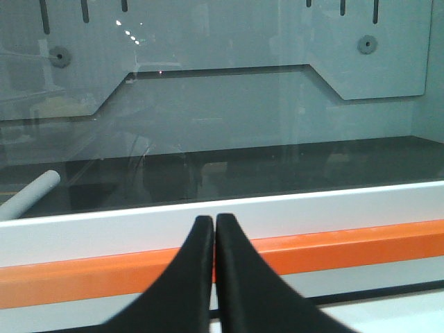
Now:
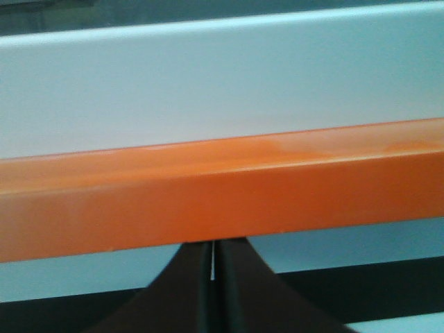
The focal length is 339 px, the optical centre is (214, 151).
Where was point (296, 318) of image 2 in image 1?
on the gripper
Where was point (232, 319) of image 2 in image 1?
on the gripper
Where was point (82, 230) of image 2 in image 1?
[144, 280]
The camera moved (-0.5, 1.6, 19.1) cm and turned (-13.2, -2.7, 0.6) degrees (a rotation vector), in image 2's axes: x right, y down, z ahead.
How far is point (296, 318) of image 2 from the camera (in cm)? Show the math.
Match in image 1: it moves with the camera, so can't triangulate
Depth by eye ≈ 6.1 cm
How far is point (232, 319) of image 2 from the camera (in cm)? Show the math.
Match in image 1: it moves with the camera, so can't triangulate
Depth by eye ≈ 6.3 cm
